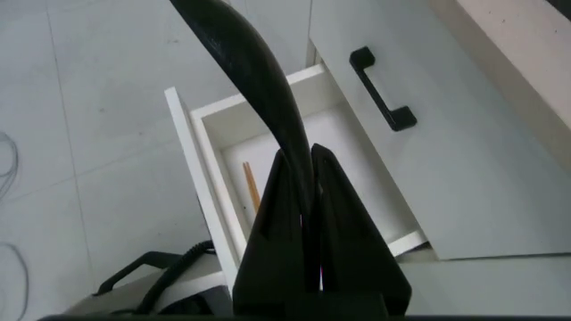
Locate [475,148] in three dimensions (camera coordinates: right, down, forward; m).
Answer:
(0.146, -0.010, 0.219)

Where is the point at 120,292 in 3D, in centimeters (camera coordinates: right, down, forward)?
(-36.5, 29.4, 64.6)

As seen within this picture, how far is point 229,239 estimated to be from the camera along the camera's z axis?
1.263ft

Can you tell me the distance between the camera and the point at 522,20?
6.42 inches

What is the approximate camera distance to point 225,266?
1.171 ft

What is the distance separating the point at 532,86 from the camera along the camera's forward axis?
5.89 inches

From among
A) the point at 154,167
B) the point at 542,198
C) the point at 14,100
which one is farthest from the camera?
the point at 14,100

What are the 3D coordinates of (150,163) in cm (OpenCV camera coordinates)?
(-43.1, 0.7, 93.6)

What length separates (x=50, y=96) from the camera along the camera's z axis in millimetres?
1070

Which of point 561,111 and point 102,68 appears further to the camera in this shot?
point 102,68

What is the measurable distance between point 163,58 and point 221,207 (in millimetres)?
862

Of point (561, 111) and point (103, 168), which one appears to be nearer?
point (561, 111)

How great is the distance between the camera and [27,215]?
0.941 metres

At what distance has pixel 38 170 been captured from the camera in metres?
0.985

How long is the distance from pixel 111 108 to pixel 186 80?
280 millimetres

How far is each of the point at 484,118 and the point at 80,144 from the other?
3.788ft

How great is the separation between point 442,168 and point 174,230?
79.2 cm

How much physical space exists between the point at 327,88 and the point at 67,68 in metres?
1.091

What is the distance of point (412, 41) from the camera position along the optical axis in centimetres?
24.1

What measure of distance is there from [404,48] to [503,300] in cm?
23.6

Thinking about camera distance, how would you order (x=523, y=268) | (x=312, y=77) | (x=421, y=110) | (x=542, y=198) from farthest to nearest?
(x=312, y=77)
(x=421, y=110)
(x=523, y=268)
(x=542, y=198)

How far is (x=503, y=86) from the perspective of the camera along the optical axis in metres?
0.162

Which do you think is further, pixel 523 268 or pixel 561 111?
pixel 523 268
